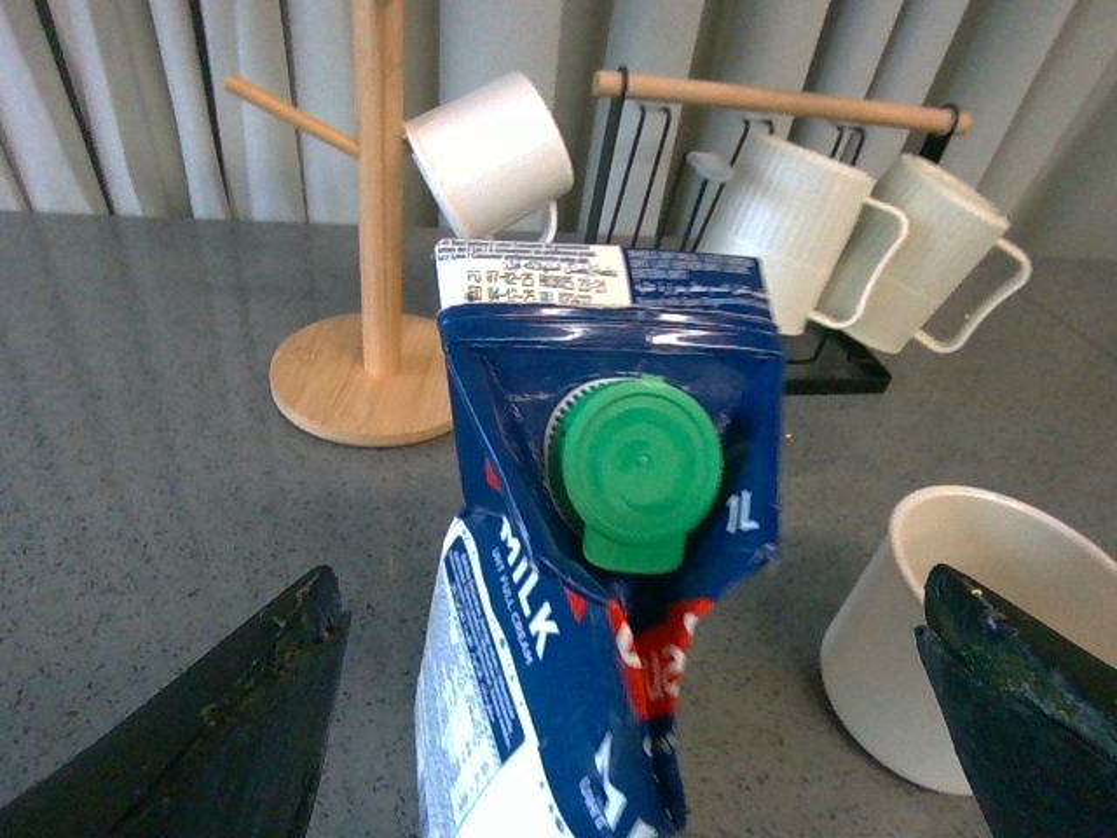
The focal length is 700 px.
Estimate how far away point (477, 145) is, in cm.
33.0
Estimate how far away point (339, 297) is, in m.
0.50
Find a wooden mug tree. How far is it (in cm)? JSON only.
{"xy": [358, 379], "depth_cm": 40.4}
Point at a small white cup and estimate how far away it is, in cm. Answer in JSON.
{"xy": [491, 149], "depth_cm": 33.1}
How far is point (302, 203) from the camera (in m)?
0.58
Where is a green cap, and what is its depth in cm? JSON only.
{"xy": [637, 467], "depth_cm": 12.0}
